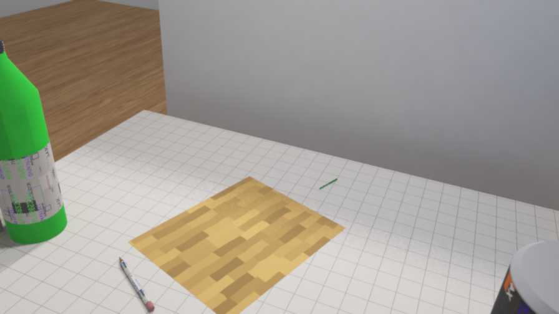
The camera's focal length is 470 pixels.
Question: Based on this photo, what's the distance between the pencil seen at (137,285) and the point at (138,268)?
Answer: roughly 45 mm

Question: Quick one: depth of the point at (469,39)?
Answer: roughly 914 mm

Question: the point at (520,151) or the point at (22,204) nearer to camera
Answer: the point at (22,204)

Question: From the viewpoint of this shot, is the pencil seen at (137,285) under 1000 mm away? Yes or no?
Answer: yes

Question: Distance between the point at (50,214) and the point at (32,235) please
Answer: roughly 41 mm

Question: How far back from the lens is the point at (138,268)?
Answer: roughly 704 mm

